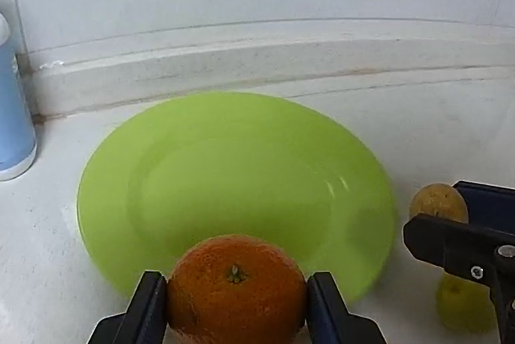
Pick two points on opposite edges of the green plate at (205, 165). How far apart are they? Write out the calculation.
True size: about 21.9 cm
Opposite edges: (78, 192), (392, 198)
Size in pixels = sqrt((392 - 78)^2 + (198 - 192)^2) = 314 px
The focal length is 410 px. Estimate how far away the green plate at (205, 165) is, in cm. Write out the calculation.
Distance = focal length * true size / size in pixels = 410 * 21.9 / 314 = 28.6 cm
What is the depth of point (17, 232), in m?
0.259
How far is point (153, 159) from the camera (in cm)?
30.6
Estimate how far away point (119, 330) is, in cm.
8.7
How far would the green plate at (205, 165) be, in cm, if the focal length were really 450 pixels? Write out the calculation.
Distance = focal length * true size / size in pixels = 450 * 21.9 / 314 = 31.4 cm
